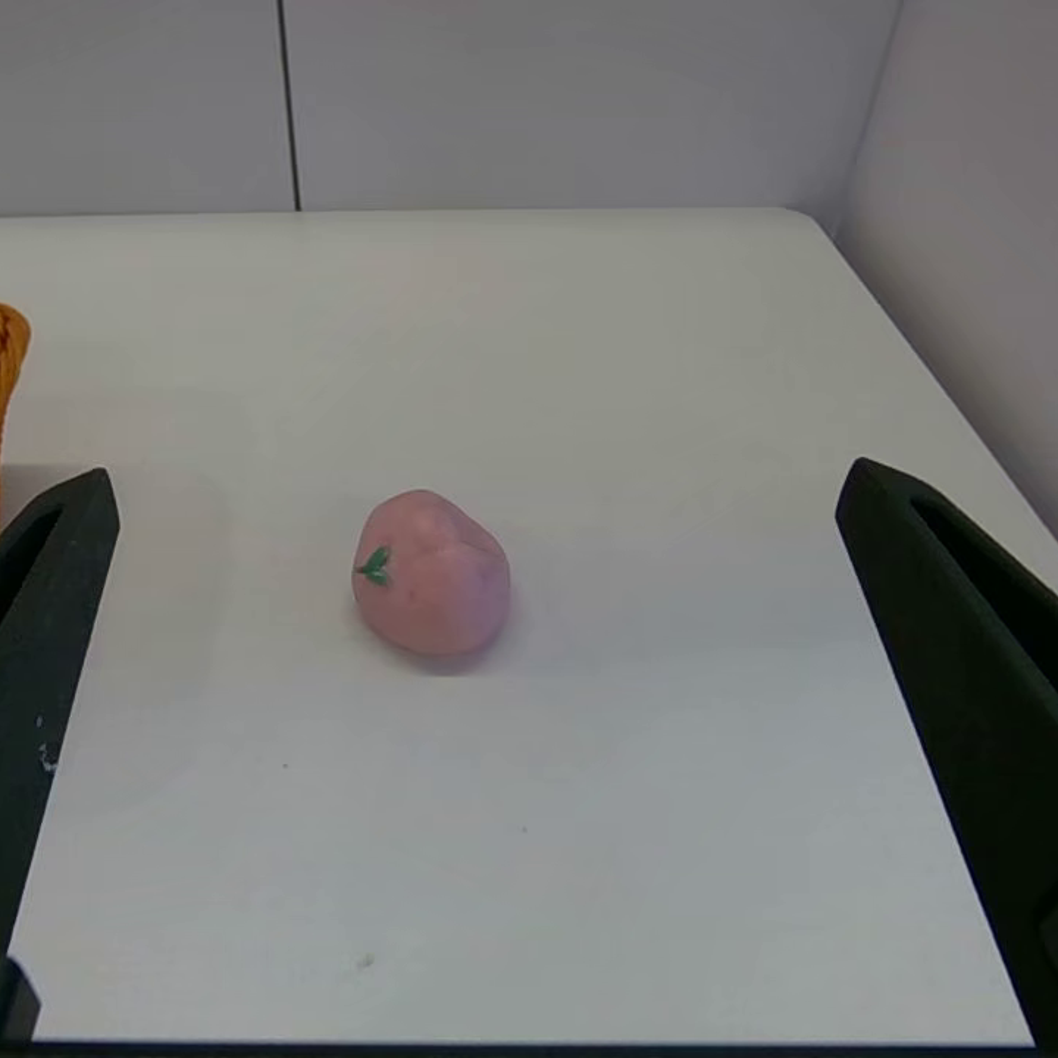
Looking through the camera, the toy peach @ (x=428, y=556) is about 31.2 centimetres away.
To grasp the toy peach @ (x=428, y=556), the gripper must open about 5.6 centimetres.
